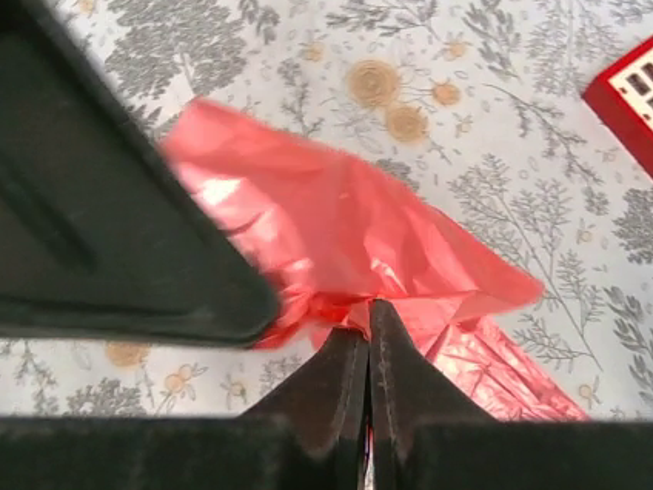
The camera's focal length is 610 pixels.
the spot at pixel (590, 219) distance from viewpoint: 41.9 cm.
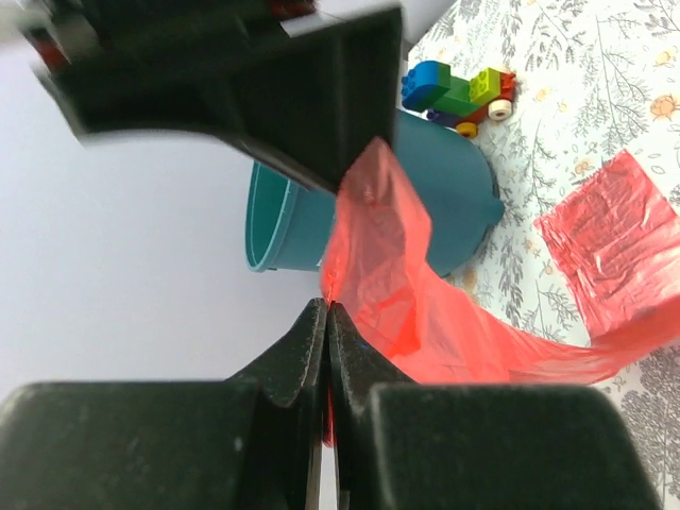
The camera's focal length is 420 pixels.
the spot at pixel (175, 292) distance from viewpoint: 60.4 cm.
